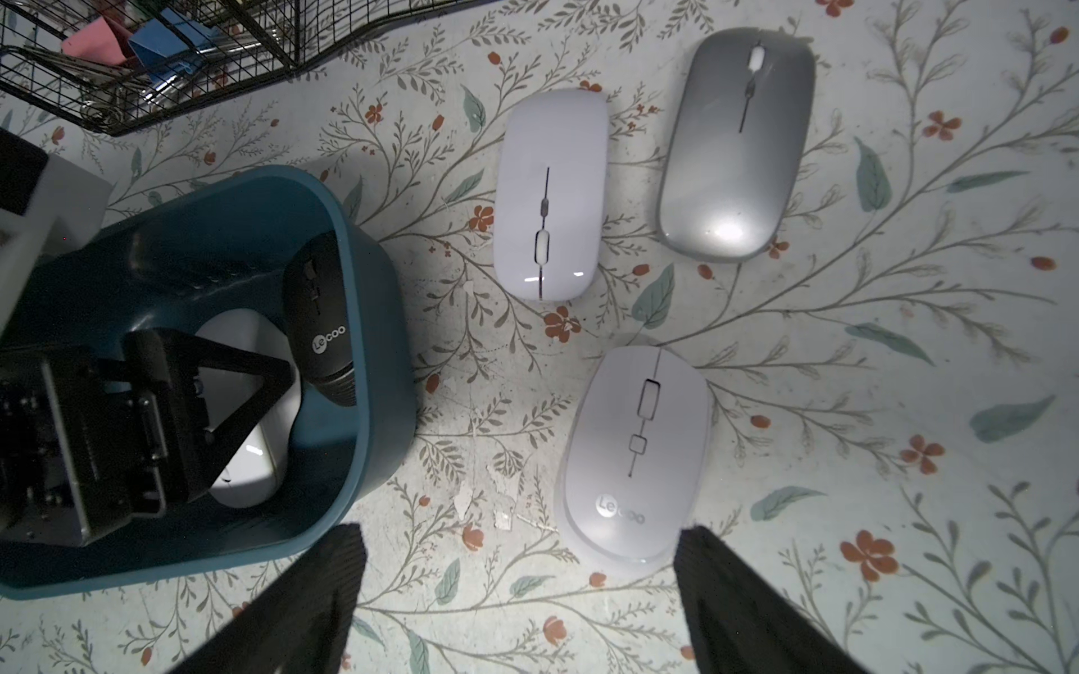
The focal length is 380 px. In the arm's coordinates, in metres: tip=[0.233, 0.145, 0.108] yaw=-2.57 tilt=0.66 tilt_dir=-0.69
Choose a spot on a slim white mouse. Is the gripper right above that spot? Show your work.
Slim white mouse: at (627, 483)
Spot straight below the gripper: (565, 480)
Offset right in the image ≈ 0.027 m
Offset up in the image ≈ 0.002 m
Image right, in the arm's axes = (cos(yaw), sin(yaw)) = (cos(-2.57), sin(-2.57)) = (-0.841, -0.541)
Image up, in the arm's axes = (-sin(yaw), cos(yaw)) = (0.541, -0.841)
Move = offset right * image right + offset up * image up = 0.027 * (-0.841, -0.541) + 0.002 * (0.541, -0.841) = (-0.022, -0.016) m
Goal = tip + move = (0.233, 0.145) + (-0.022, -0.016) = (0.211, 0.129) m
Length of the move = sqrt((-0.022)^2 + (-0.016)^2) = 0.027 m
Lined up (within 0.02 m)? 0.027 >= 0.02, so no
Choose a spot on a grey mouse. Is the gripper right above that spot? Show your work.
Grey mouse: at (747, 99)
Spot straight below the gripper: (565, 480)
Offset right in the image ≈ 0.086 m
Offset up in the image ≈ 0.162 m
Image right, in the arm's axes = (cos(yaw), sin(yaw)) = (cos(-2.57), sin(-2.57)) = (-0.841, -0.541)
Image up, in the arm's axes = (-sin(yaw), cos(yaw)) = (0.541, -0.841)
Move = offset right * image right + offset up * image up = 0.086 * (-0.841, -0.541) + 0.162 * (0.541, -0.841) = (0.015, -0.183) m
Goal = tip + move = (0.233, 0.145) + (0.015, -0.183) = (0.248, -0.038) m
Length of the move = sqrt(0.015^2 + (-0.183)^2) = 0.184 m
Lined up (within 0.02 m)? 0.184 >= 0.02, so no
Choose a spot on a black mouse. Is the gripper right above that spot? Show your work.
Black mouse: at (312, 284)
Spot straight below the gripper: (565, 480)
Offset right in the image ≈ -0.134 m
Offset up in the image ≈ 0.090 m
Image right, in the arm's axes = (cos(yaw), sin(yaw)) = (cos(-2.57), sin(-2.57)) = (-0.841, -0.541)
Image up, in the arm's axes = (-sin(yaw), cos(yaw)) = (0.541, -0.841)
Move = offset right * image right + offset up * image up = -0.134 * (-0.841, -0.541) + 0.090 * (0.541, -0.841) = (0.161, -0.003) m
Goal = tip + move = (0.233, 0.145) + (0.161, -0.003) = (0.394, 0.142) m
Length of the move = sqrt(0.161^2 + (-0.003)^2) = 0.161 m
Lined up (within 0.02 m)? 0.161 >= 0.02, so no
